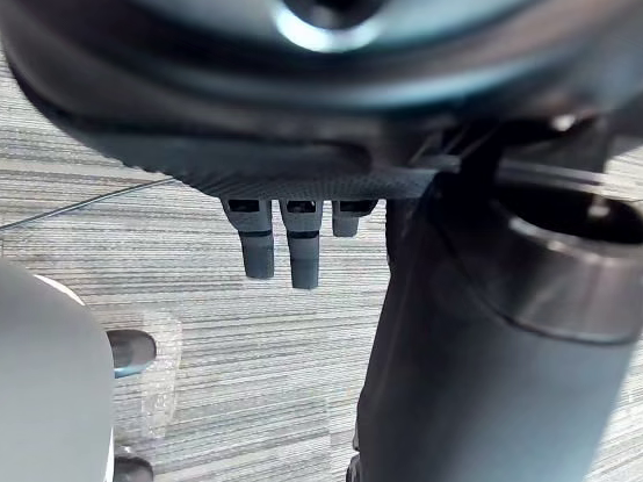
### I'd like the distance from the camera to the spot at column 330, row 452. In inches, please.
roughly 24.0 inches

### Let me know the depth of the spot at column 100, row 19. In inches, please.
roughly 1.8 inches

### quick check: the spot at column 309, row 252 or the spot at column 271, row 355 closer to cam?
the spot at column 309, row 252

